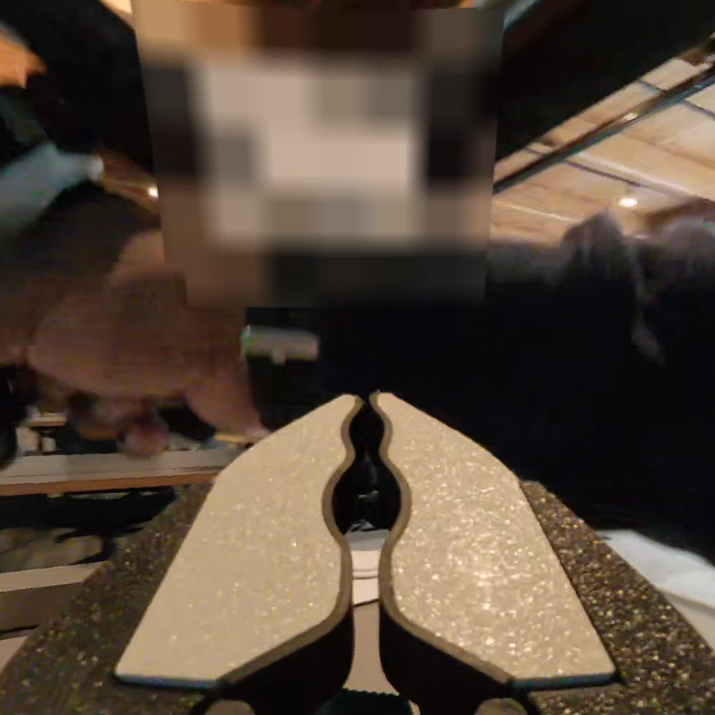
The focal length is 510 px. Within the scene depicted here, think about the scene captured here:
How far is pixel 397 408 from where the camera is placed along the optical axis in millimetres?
116

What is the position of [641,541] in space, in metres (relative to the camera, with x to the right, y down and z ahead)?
(0.348, 0.228, 0.590)

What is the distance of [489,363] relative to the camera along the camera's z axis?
15.6 centimetres

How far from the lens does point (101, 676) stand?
0.189ft

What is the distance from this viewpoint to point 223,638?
0.06 m

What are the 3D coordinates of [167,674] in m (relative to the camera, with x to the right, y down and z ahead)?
(-0.023, 0.039, 0.058)

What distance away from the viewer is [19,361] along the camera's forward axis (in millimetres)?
165

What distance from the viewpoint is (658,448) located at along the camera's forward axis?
0.482 feet

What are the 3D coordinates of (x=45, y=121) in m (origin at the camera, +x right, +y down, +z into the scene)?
(-0.084, -0.061, 0.155)

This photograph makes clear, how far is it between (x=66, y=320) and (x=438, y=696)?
0.484 ft

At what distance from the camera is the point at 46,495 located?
153.6cm

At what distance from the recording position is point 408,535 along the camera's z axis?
0.08m

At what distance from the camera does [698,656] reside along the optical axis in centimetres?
5.8
